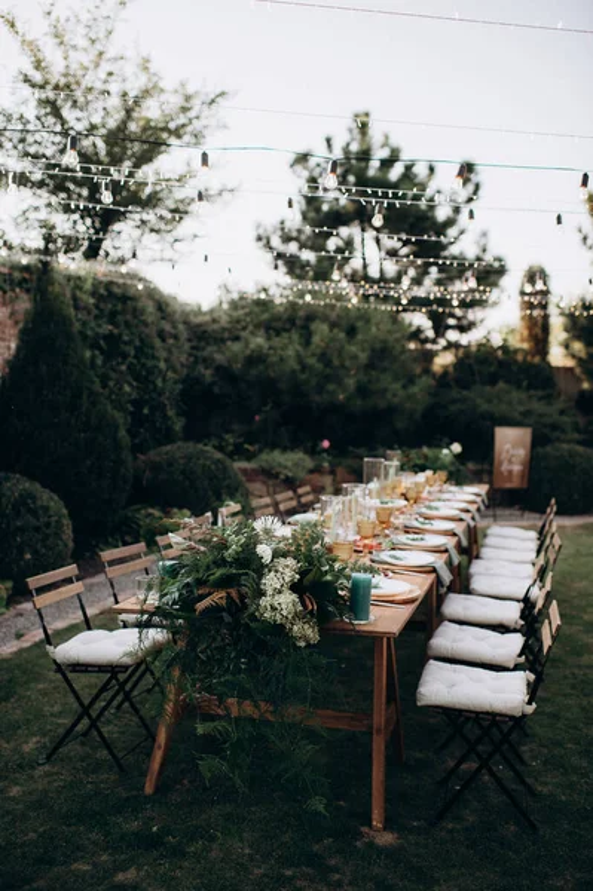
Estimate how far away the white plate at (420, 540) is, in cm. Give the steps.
Opposite edges: (391, 539), (448, 543)
Actual size ≈ 34.8 cm
Size in the image = √((448 - 391)² + (543 - 539)²) = 57 px
Focal length ≈ 780 px
Distance from the camera = focal length · actual size / size in the image = 780 · 34.8 / 57 = 476.2 cm
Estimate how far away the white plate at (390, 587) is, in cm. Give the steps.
Opposite edges: (371, 585), (413, 589)
Actual size ≈ 19.1 cm
Size in the image = √((413 - 371)² + (589 - 585)²) = 42 px
Distance from the camera = focal length · actual size / size in the image = 780 · 19.1 / 42 = 354.7 cm
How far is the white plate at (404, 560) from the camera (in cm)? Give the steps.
Opposite edges: (371, 557), (435, 562)
Actual size ≈ 34.5 cm
Size in the image = √((435 - 371)² + (562 - 557)²) = 64 px
Distance from the camera = focal length · actual size / size in the image = 780 · 34.5 / 64 = 420.5 cm
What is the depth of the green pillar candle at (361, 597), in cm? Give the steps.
Opposite edges: (361, 572), (359, 622)
Actual size ≈ 19.9 cm
Size in the image = √((361 - 359)² + (622 - 572)²) = 50 px
Distance from the camera = focal length · actual size / size in the image = 780 · 19.9 / 50 = 310.4 cm
